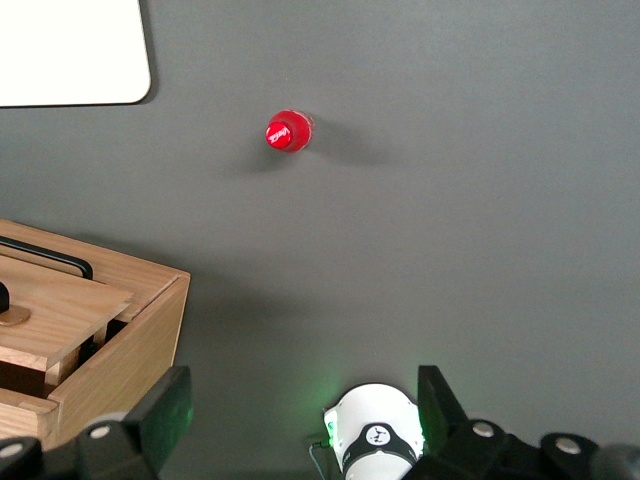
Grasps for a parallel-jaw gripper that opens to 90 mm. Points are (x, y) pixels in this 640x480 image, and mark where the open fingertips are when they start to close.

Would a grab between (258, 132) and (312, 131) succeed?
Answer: Yes

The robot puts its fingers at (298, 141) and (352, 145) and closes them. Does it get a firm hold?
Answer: No

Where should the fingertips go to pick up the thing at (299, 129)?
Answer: [[284, 108], [293, 160]]

